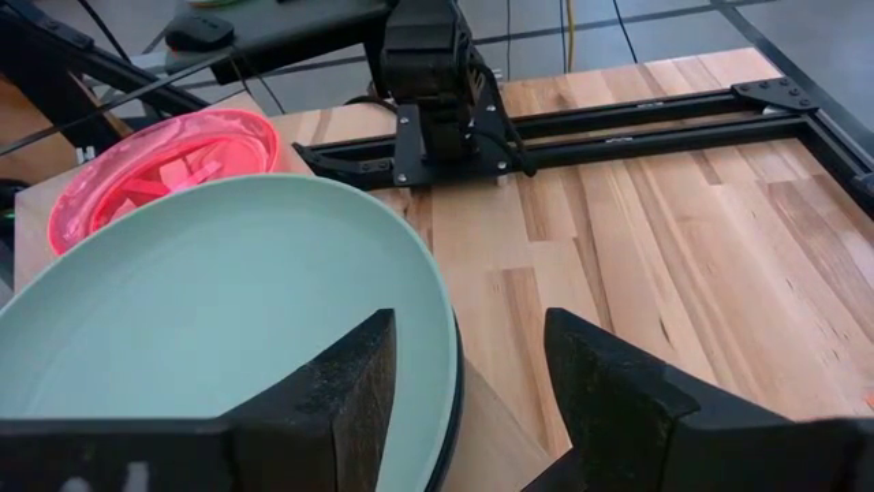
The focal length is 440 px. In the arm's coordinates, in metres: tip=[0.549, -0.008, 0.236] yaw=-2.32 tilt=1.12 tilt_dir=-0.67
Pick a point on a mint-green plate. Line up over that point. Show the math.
Mint-green plate: pixel (183, 309)
Where the gripper would land: below the image
Error right in the image ≈ -0.126 m
Error up in the image ≈ 0.048 m
Image right, in the arm's axes = (cos(yaw), sin(yaw)) = (cos(-2.32), sin(-2.32)) = (-0.681, -0.732)
Image up, in the arm's axes = (-sin(yaw), cos(yaw)) = (0.732, -0.681)
Move = error right × image right + error up × image up = -0.126 × (-0.681, -0.732) + 0.048 × (0.732, -0.681) = (0.121, 0.060) m
Target = tip + move = (0.549, -0.008) + (0.121, 0.060) = (0.670, 0.052) m
Length of the move = √(0.121² + 0.060²) = 0.135 m
Lined up to begin with (within 0.02 m)? 0.135 ≥ 0.02, so no
